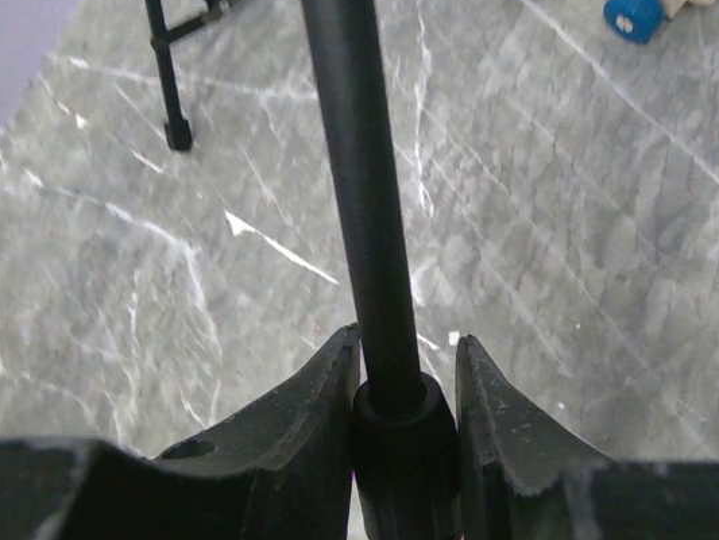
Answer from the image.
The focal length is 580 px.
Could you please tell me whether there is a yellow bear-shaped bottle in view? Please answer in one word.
No
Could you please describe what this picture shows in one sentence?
A dark gripper is at the bottom of the view around a black pole, above a grey marble-patterned surface with a thin black leg-like part and a blue object near the top edge.
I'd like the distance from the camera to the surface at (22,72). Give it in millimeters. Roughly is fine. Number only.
526
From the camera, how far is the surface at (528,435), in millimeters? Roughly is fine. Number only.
80
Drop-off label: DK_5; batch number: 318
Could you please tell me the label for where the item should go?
The item should go to DK_5.
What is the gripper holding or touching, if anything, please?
The gripper's jaws are around a black pole.
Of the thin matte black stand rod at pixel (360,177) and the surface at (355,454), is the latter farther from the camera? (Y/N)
Y.
